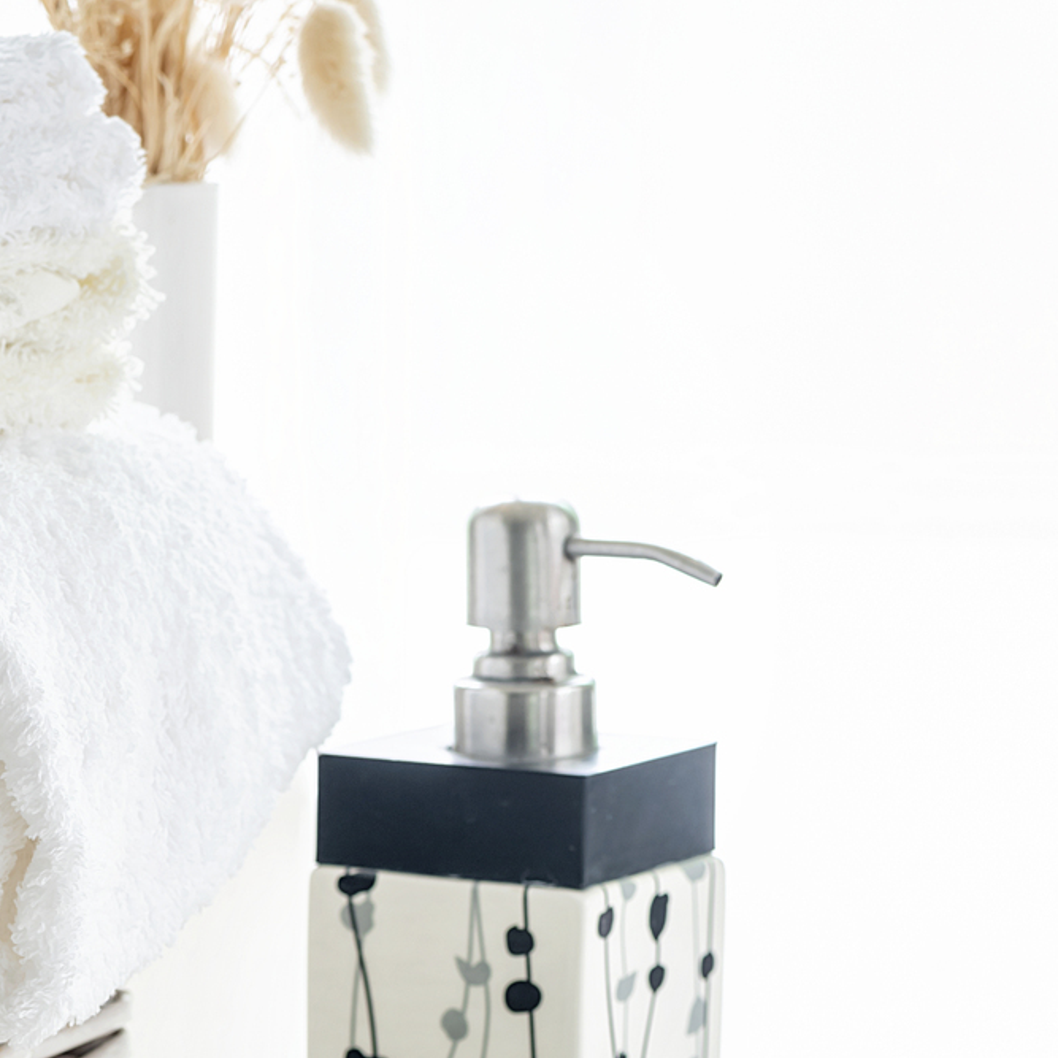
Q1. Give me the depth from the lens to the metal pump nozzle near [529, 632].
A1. Around 95.9 centimetres.

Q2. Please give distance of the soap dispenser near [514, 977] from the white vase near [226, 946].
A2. Around 9.3 centimetres.

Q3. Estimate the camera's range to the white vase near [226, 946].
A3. Around 100.7 centimetres.

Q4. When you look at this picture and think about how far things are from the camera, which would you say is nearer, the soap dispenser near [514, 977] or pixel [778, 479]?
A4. The soap dispenser near [514, 977].

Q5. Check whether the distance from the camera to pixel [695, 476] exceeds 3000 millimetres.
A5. No.

